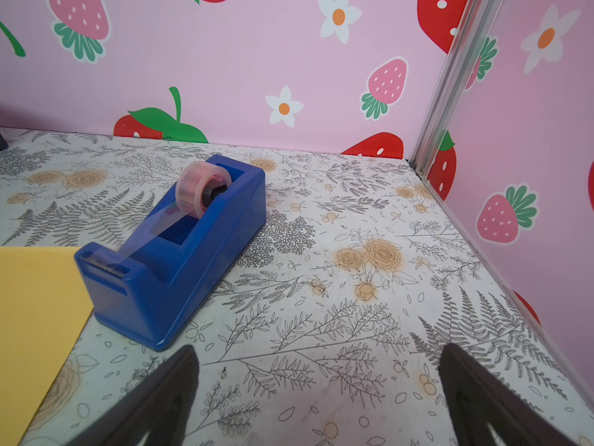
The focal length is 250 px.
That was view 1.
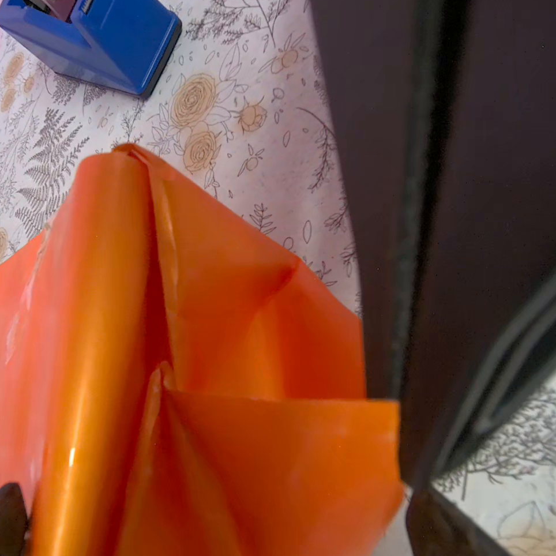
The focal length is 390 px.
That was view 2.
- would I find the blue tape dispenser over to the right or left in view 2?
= left
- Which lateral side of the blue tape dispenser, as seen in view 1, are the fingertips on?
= right
